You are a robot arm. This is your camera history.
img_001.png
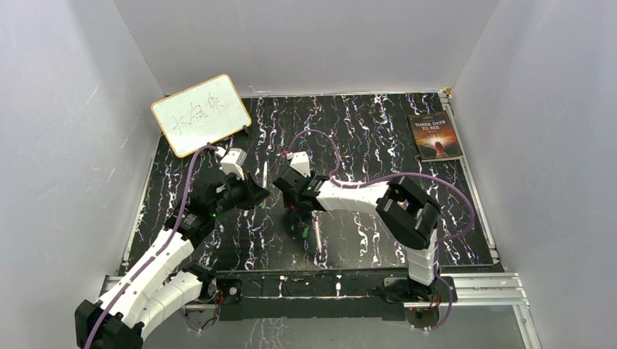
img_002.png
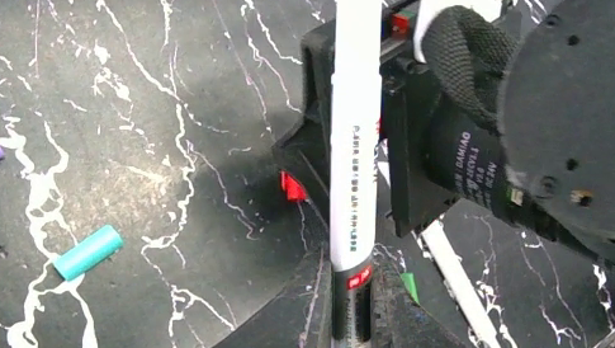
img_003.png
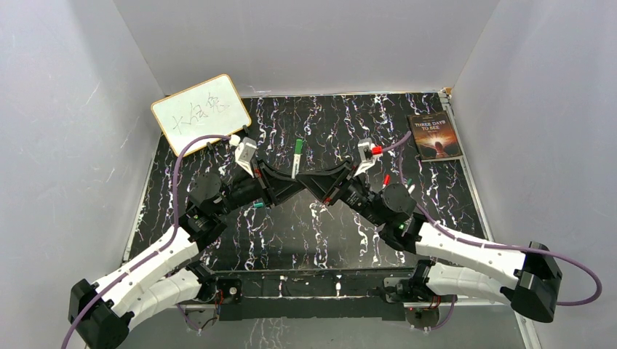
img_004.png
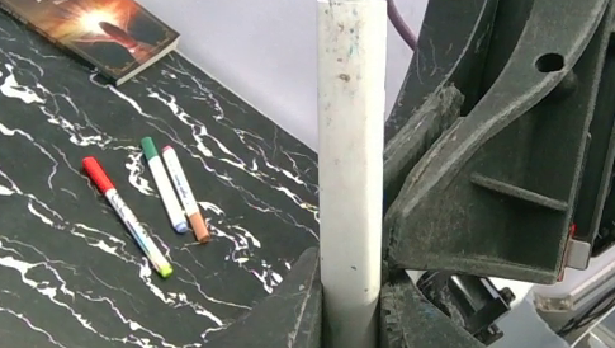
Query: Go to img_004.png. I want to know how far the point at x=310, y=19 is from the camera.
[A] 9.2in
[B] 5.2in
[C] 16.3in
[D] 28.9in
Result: D
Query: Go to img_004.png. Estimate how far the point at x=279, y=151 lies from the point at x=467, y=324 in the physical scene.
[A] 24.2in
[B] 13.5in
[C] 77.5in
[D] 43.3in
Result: B
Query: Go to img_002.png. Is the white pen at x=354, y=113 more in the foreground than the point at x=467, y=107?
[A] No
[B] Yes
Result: B
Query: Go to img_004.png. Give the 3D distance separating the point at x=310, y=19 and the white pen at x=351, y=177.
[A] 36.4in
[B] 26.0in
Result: B
